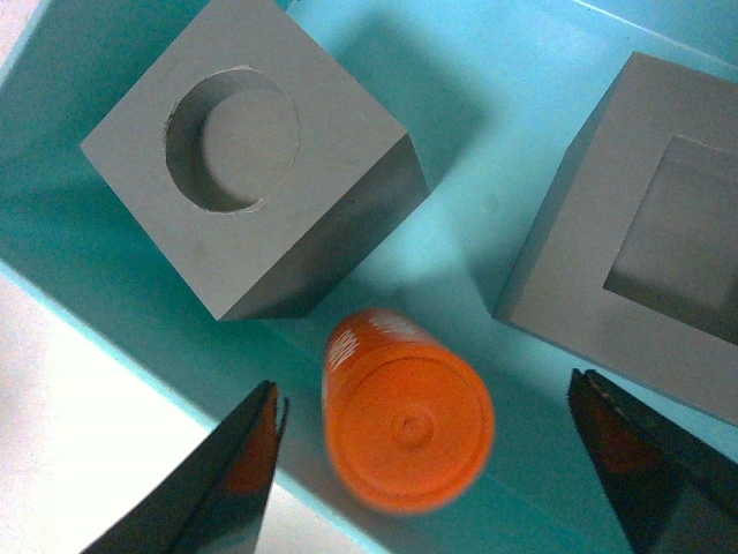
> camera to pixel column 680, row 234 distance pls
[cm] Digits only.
14.1
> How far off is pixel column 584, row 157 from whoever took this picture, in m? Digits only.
0.137
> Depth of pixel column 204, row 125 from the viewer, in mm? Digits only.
174
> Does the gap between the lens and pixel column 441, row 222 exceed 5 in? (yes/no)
yes
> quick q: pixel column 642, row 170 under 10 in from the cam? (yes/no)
yes
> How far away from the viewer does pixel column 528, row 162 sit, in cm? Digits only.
21.6
